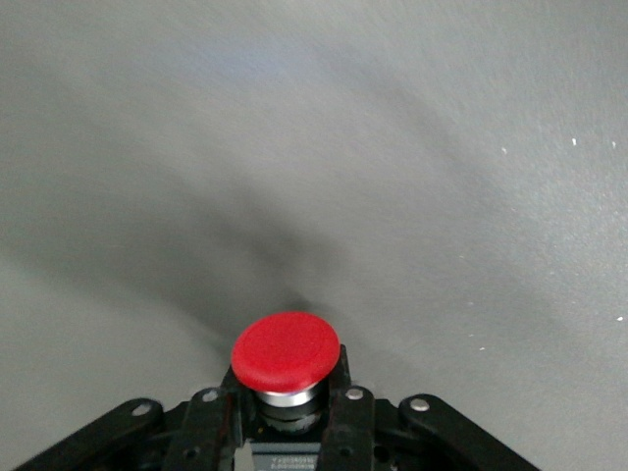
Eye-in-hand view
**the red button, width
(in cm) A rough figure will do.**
4 cm

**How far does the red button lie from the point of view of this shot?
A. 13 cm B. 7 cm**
A.

